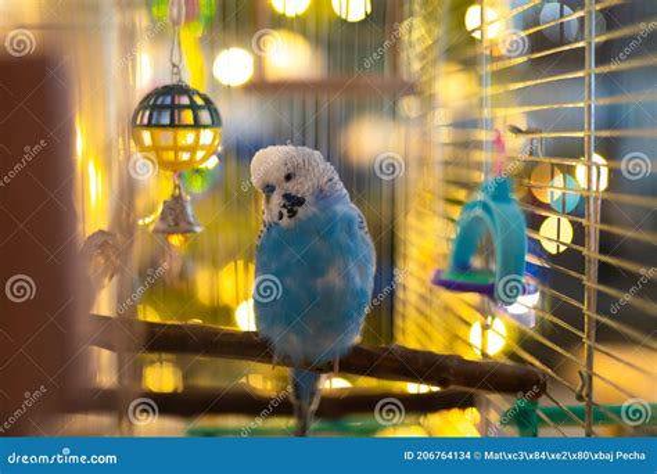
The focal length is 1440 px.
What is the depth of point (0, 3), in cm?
75.6
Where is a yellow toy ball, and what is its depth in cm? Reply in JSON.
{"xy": [176, 126], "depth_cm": 74.4}
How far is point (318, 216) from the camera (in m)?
0.740
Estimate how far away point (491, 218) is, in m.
0.758
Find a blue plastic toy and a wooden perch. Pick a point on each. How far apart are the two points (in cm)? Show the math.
Blue plastic toy: pixel (505, 240), depth ≈ 75.4 cm
Wooden perch: pixel (347, 365), depth ≈ 76.0 cm
Difference in the image plane ≈ 10.6 cm
Depth difference = 76.0 − 75.4 = 0.6 cm
Straight-line distance = √(difference in the image plane² + depth difference²) = √(10.6² + 0.6²) = 10.6 cm
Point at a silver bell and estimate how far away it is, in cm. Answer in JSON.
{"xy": [178, 215], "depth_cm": 74.9}
